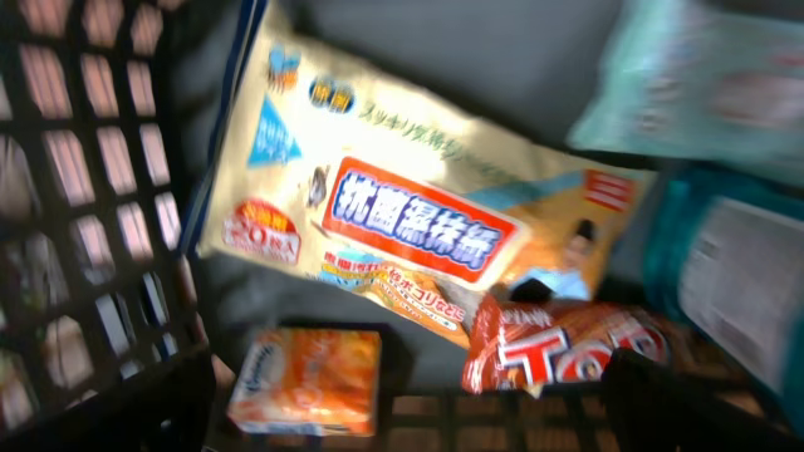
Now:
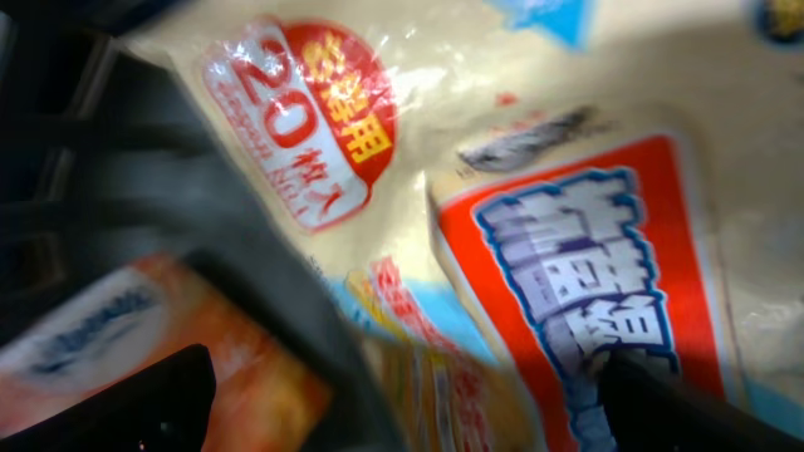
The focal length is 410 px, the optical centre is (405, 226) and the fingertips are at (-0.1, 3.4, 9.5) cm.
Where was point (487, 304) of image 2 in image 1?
[366, 242]
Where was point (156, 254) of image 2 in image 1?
[262, 332]
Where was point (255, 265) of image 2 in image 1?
[303, 306]
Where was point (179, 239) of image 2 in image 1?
[267, 320]
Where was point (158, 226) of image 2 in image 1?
[256, 322]
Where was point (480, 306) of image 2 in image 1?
[363, 244]
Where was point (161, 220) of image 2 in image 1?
[255, 319]
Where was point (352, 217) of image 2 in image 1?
[302, 249]
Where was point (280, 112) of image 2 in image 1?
[253, 235]
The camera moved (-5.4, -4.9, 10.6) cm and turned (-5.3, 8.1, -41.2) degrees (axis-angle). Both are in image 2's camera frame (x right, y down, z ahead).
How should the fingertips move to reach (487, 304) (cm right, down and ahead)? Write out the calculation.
Same point in image 1: (366, 242)
Lens distortion: small
Without the rotation = (366, 242) rotated by (5.3, -8.1, 41.2) degrees = (323, 156)
Shift in x = 323 - 487 = -164 px
Pixels from centre = 323 - 405 = -82 px
Depth = (focal length * move right - pixels from centre * move ahead) / shift = (410 * (-5.4) - (-82) * 10.6) / (-164) = (-2214 - (-869.2)) / (-164) = -1344.8 / (-164) = 8.2 cm
Right of the camera = (x - centre x) * depth / focal length = (487 - 405) * 8.2 / 410 = 1.6 cm
Down from the camera = (y - centre y) * depth / focal length = (304 - 226) * 8.2 / 410 = 1.6 cm
Offset = (right, down, depth) - fingertips = (1.6, 1.6, 8.2) - (-0.1, 3.4, 9.5) = (1.7, -1.8, -1.3) cm
Between the fingers? no
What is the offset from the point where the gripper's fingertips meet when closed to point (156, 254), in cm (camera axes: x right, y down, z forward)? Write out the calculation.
Same point in image 1: (262, 332)
Lens distortion: small
Without the rotation = (262, 332) rotated by (5.3, -8.1, 41.2) degrees = (175, 154)
Shift in y = 154 - 254 = -100 px
Pixels from centre = 154 - 226 = -72 px
Depth = (focal length * move down - pixels from centre * move ahead) / shift = (410 * (-4.9) - (-72) * 10.6) / (-100) = (-2009 - (-763.2)) / (-100) = -1245.8 / (-100) = 12.5 cm
Right of the camera = (x - centre x) * depth / focal length = (156 - 405) * 12.5 / 410 = -7.6 cm
Down from the camera = (y - centre y) * depth / focal length = (254 - 226) * 12.5 / 410 = 0.9 cm
Offset = (right, down, depth) - fingertips = (-7.6, 0.9, 12.5) - (-0.1, 3.4, 9.5) = (-7.5, -2.5, 3.0) cm
Between the fingers? no
